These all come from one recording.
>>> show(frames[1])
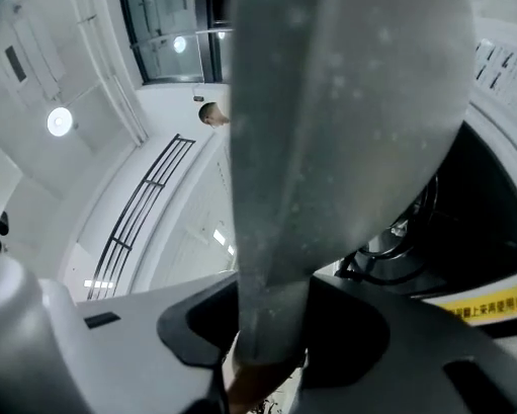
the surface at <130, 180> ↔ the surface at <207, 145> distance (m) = 1.8
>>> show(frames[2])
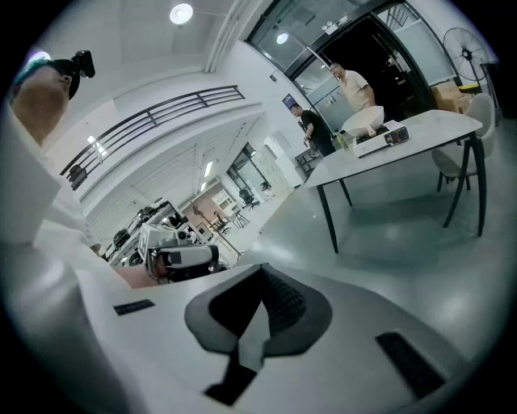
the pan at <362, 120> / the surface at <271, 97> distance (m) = 3.0
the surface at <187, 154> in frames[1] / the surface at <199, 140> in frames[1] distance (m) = 0.4
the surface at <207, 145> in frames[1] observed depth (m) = 2.9
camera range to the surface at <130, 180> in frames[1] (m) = 2.6
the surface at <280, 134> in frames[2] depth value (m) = 3.2
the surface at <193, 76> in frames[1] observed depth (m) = 2.1
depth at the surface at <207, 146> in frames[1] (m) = 2.9
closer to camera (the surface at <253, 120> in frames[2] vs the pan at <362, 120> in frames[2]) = pan at <362, 120> in frames[2]
